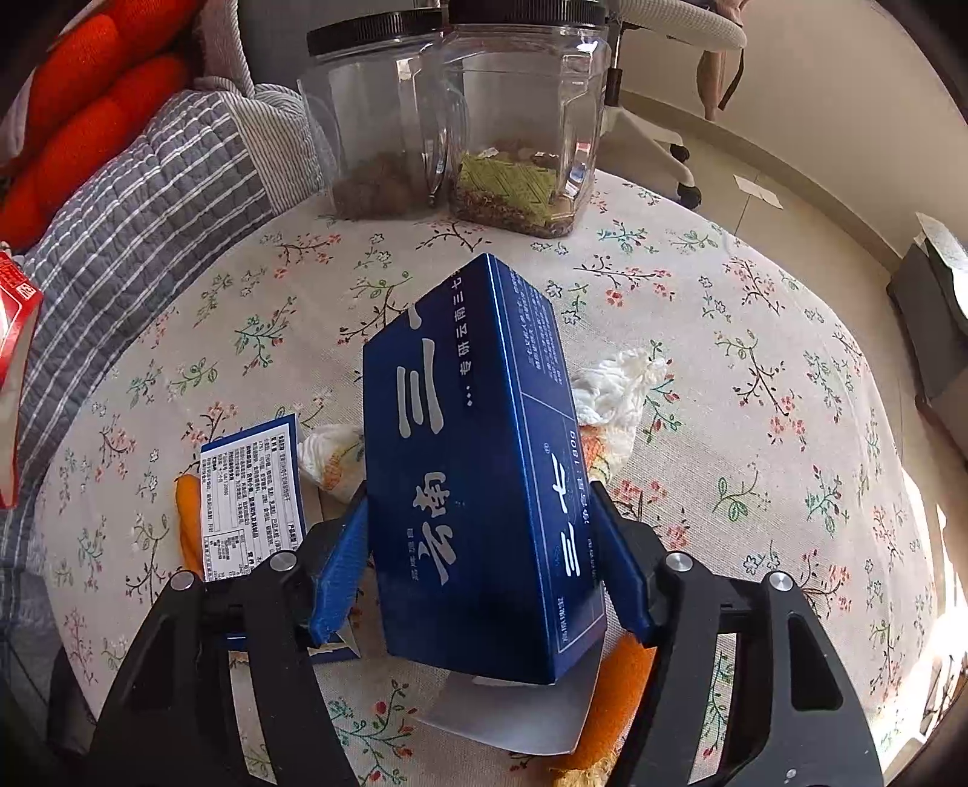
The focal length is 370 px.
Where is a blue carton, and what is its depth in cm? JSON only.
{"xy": [482, 545], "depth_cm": 7.9}
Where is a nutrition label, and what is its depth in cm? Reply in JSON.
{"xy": [250, 482], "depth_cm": 13.1}
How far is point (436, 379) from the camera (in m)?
0.10
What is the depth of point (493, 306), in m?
0.09
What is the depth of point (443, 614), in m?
0.08
